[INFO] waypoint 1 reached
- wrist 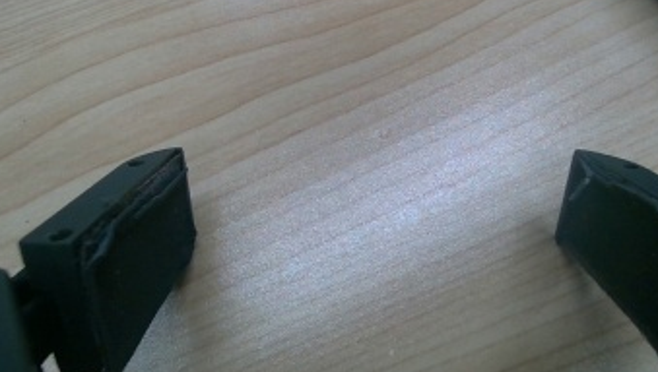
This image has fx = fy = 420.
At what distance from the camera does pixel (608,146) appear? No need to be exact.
around 0.11 metres
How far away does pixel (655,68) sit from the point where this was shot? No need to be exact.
around 0.12 metres
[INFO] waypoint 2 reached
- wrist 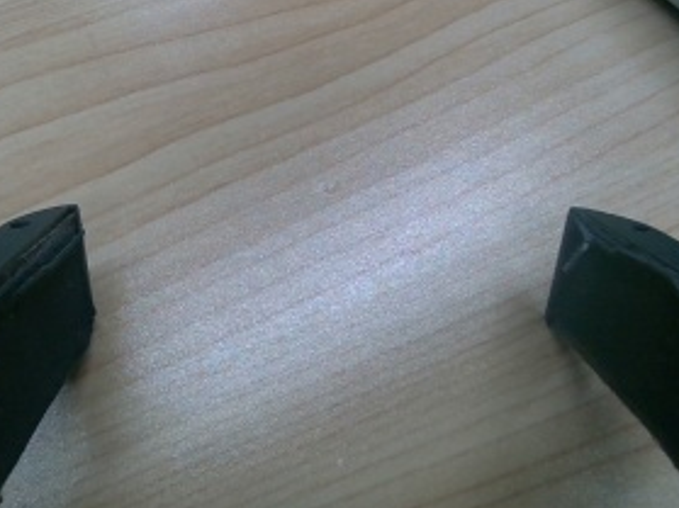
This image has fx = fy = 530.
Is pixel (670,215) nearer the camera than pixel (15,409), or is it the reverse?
pixel (15,409)
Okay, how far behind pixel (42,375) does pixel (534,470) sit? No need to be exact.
around 0.03 metres
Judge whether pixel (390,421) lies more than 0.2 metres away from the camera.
no
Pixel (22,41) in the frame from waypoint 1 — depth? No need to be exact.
around 0.13 metres
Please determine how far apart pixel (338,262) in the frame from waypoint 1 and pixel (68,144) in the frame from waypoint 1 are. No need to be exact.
around 0.08 metres
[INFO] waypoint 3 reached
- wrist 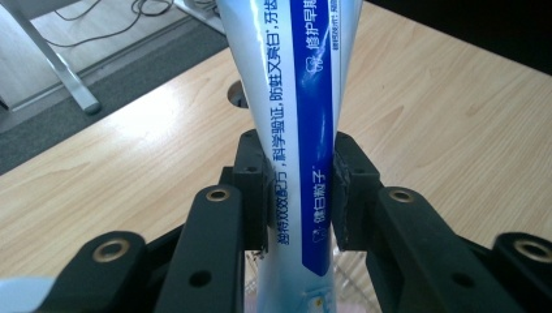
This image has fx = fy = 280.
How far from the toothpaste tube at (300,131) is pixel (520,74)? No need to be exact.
around 0.36 metres
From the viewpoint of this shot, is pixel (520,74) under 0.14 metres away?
no
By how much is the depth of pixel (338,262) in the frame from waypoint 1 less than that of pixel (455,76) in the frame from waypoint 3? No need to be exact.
0.21 metres
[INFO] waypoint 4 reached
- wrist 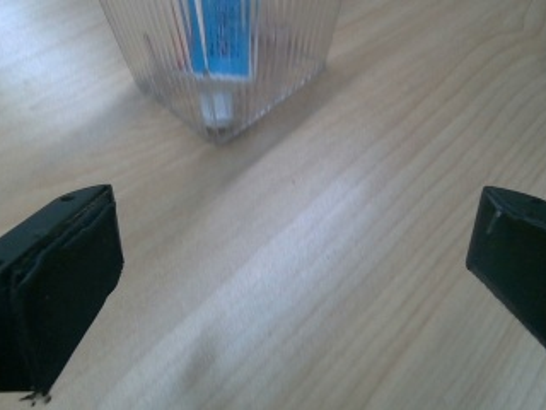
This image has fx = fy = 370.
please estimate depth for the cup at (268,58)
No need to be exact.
around 0.18 metres
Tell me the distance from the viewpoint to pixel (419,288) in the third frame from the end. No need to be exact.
around 0.11 metres
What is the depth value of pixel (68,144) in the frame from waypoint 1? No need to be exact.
around 0.12 metres
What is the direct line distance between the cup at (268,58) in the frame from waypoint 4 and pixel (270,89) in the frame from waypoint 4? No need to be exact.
around 0.02 metres
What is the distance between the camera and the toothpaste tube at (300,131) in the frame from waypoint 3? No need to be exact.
around 0.09 metres
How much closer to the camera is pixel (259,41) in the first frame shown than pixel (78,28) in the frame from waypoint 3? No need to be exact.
1.34 metres
